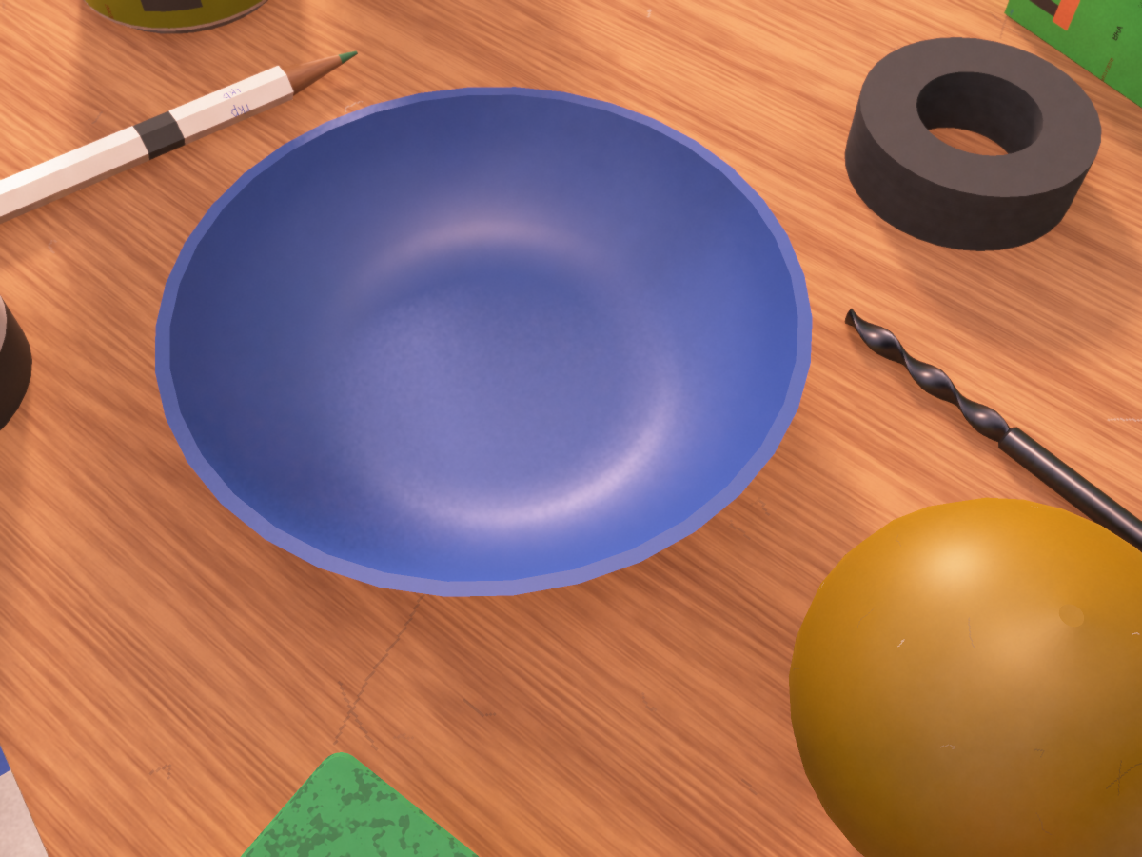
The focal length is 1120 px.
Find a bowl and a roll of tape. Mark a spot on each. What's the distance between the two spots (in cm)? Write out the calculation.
Bowl: at (483, 341), depth ≈ 26.3 cm
Roll of tape: at (952, 179), depth ≈ 27.4 cm
Gap across the image ≈ 12.1 cm
Depth gap = 27.4 - 26.3 = 1.1 cm
Total distance = √(gap across the image² + depth gap²) = √(12.1² + 1.1²) = 12.1 cm
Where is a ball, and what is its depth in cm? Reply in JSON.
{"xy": [977, 686], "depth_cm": 15.6}
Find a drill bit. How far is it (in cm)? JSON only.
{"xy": [1007, 437], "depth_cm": 24.8}
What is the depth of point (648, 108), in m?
0.316
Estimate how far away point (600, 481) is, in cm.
24.1
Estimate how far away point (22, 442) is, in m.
0.252
